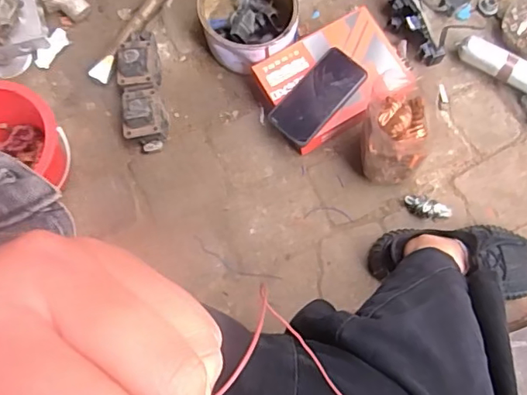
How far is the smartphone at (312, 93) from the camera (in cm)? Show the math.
Edges: (353, 59), (281, 136)
Physical span across the view ≈ 16.1 cm
Span in the image = √((353 − 281)² + (136 − 59)²) = 105 px
Focal length ≈ 520 px
Depth = focal length × physical span ÷ span in the image = 520 × 16.1 ÷ 105 = 79.7 cm
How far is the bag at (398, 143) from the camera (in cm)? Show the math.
Edges: (394, 96), (394, 184)
Physical span across the view ≈ 13.2 cm
Span in the image = 184 − 96 = 88 px
Depth = focal length × physical span ÷ span in the image = 520 × 13.2 ÷ 88 = 78.0 cm
